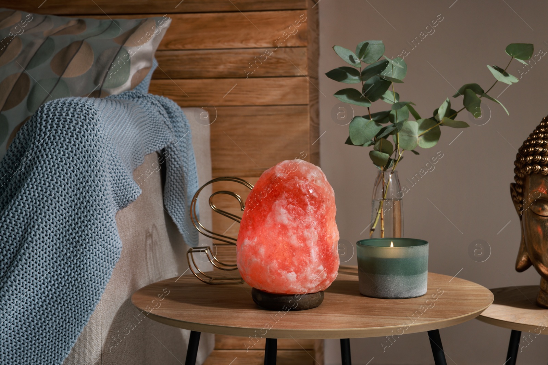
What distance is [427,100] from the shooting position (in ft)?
4.58

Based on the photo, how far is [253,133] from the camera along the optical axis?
1.39m

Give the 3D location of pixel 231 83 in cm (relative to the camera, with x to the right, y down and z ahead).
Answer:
(-13, -30, 138)

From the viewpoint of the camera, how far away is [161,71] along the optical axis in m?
1.43

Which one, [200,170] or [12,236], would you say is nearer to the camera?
[12,236]

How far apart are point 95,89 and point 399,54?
0.88 metres

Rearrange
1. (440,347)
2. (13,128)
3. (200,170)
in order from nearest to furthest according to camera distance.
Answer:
(440,347), (13,128), (200,170)

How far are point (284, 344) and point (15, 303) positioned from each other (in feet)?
2.80

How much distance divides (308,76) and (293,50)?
85 millimetres

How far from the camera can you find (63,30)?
1.15m

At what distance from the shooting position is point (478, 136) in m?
1.38

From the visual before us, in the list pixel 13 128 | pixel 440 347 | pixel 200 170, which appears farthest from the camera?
pixel 200 170

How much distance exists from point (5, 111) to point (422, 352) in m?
1.32

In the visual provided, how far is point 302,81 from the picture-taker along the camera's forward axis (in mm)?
1350

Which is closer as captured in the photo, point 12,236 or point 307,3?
point 12,236

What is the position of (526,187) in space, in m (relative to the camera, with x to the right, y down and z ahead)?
(0.48, 0.01, 0.87)

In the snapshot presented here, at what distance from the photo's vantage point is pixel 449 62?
138 cm

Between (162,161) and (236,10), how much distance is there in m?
0.58

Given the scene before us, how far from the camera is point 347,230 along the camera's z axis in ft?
4.82

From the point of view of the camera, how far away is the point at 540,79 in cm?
134

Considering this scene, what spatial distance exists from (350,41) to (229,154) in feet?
1.68

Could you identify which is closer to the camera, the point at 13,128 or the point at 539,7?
the point at 13,128

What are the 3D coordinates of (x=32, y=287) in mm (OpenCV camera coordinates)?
(-365, 159, 697)
